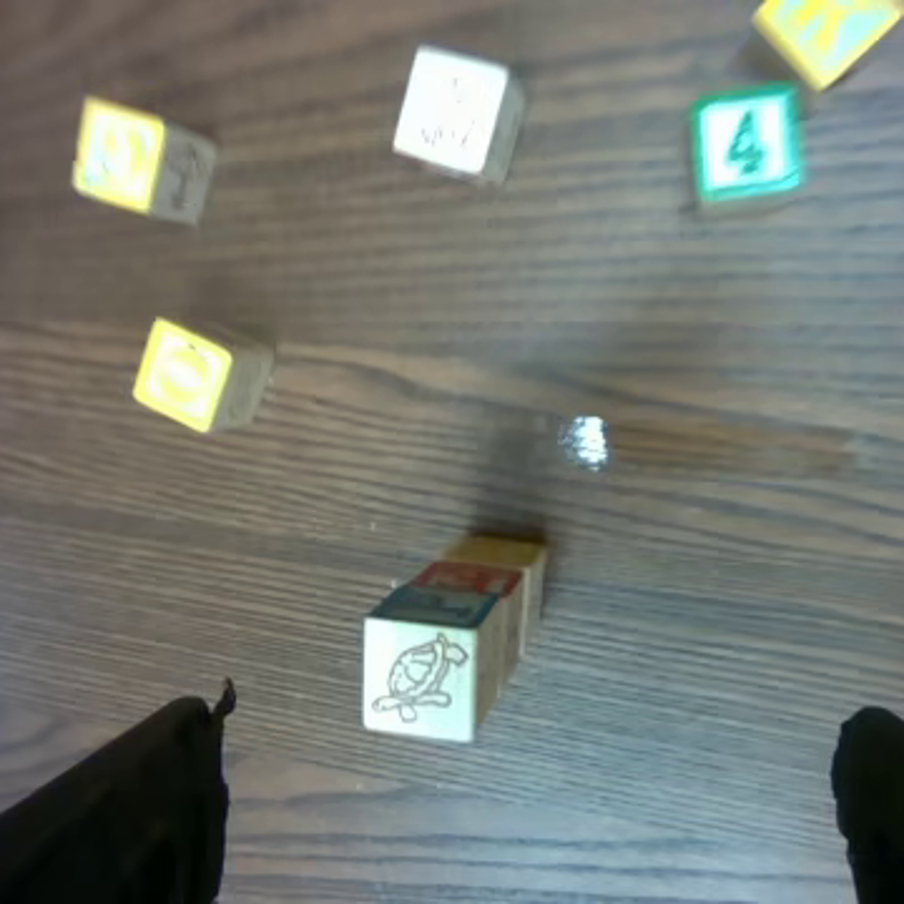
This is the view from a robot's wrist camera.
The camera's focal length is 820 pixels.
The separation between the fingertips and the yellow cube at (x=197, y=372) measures 9 in.
